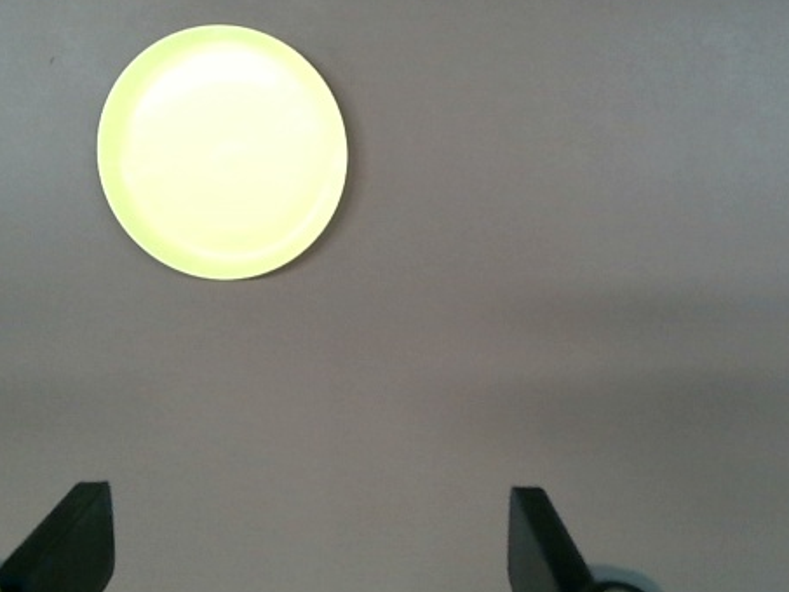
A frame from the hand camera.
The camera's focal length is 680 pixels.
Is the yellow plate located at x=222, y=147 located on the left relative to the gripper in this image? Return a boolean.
True

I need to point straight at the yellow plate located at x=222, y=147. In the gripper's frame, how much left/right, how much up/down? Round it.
Left: 4 in; up: 4 in.

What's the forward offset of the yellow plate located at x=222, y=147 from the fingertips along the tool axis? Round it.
14 in.

